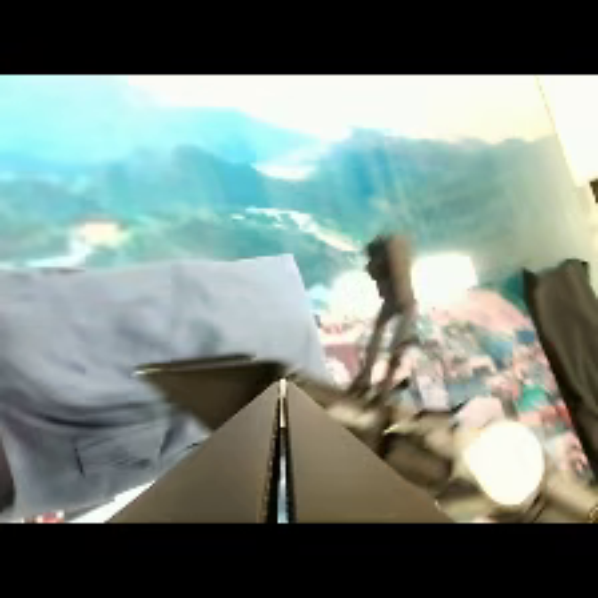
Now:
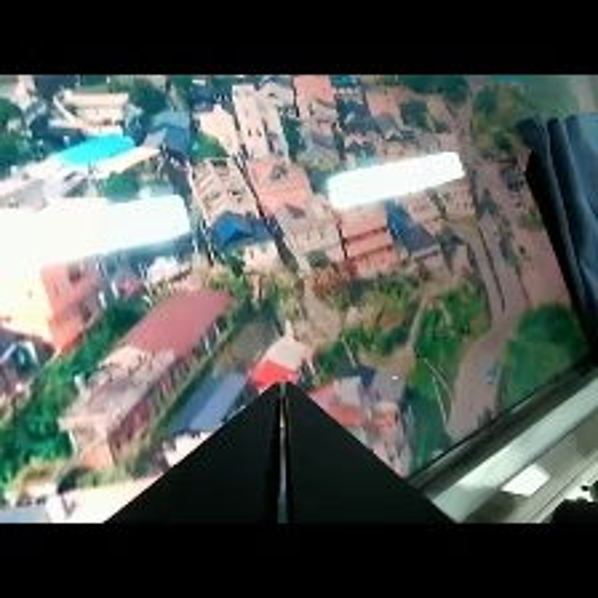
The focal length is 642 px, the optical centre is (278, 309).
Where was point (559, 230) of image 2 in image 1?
[555, 353]
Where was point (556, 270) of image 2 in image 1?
[554, 392]
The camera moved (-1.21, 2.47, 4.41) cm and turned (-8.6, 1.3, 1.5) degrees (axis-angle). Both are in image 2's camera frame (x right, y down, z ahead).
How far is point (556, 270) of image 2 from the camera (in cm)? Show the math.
In image 1: (554, 392)
Lens distortion: small
Corrected for the turn = (554, 392) rotated by (8.6, -1.3, -1.5) degrees = (536, 288)
Disparity in x = 536 - 556 = -20 px
Pixels from centre = 536 - 278 = 258 px
Depth = (focal length * move right - pixels from centre * move ahead) / disparity = (642 * (-1.21) - 258 * 4.41) / (-20) = (-776.82 - 1137.78) / (-20) = -1914.6 / (-20) = 95.7 cm
